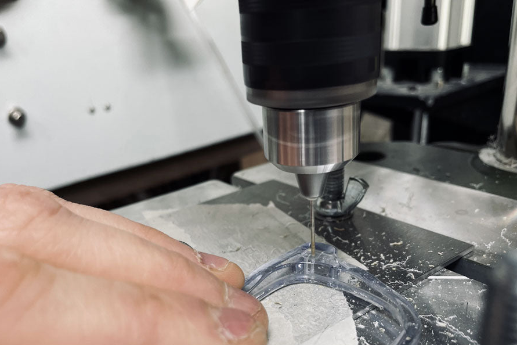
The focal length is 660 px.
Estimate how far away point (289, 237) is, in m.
0.252
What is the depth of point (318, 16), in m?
0.167
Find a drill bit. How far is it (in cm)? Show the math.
Pixel: (313, 227)
Edges: (312, 199), (313, 256)
Span in pixels = sqrt((313 - 312)**2 + (256 - 199)**2) = 57 px
Actual span ~ 1.8 cm
Depth = focal length * actual span / span in pixels = 660 * 1.8 / 57 = 20.8 cm
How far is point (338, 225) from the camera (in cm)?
25.8
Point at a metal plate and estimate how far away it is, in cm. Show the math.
Pixel: (365, 237)
Edges: (212, 199), (445, 265)
Span in pixels = sqrt((445 - 212)**2 + (265 - 199)**2) = 242 px
Actual span ~ 8.8 cm
Depth = focal length * actual span / span in pixels = 660 * 8.8 / 242 = 24.0 cm
